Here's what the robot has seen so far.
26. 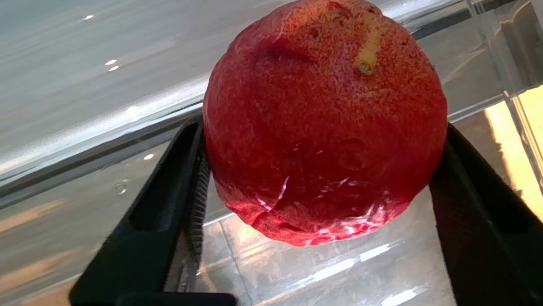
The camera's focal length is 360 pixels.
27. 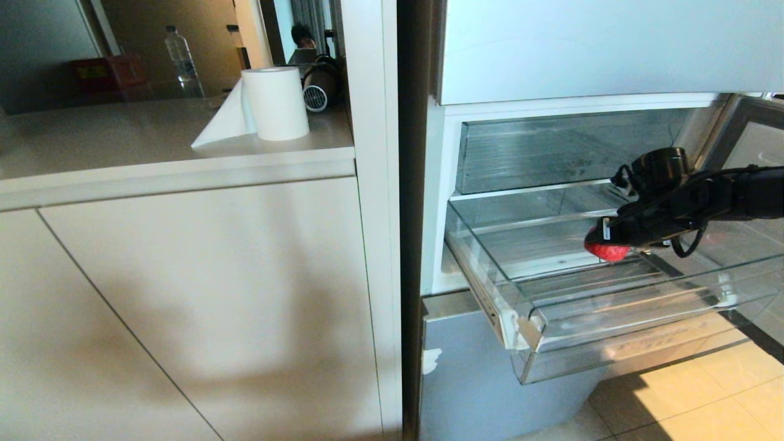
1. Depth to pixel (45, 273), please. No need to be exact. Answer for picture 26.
about 24 cm
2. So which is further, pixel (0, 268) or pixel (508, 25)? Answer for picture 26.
pixel (0, 268)
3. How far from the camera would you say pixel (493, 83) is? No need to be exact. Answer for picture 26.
about 22 cm
